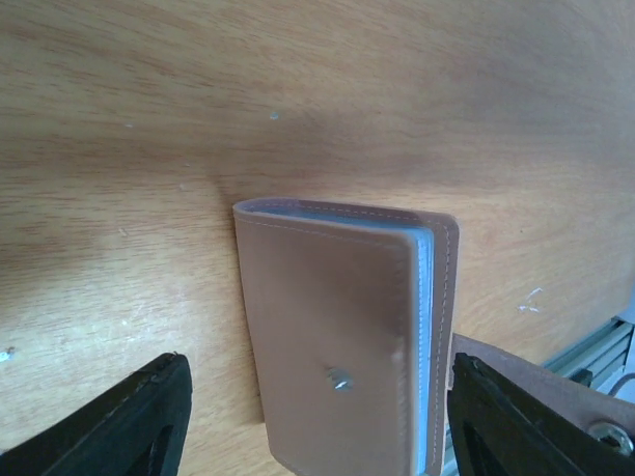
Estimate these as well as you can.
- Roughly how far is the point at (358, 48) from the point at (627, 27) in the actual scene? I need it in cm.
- around 34.0 cm
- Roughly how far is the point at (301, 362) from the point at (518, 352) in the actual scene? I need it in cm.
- around 28.9 cm
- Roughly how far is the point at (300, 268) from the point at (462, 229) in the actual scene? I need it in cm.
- around 15.7 cm
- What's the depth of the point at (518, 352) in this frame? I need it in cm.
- around 36.0 cm
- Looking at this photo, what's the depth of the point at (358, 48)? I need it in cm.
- around 17.1 cm
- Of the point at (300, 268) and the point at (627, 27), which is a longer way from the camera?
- the point at (627, 27)
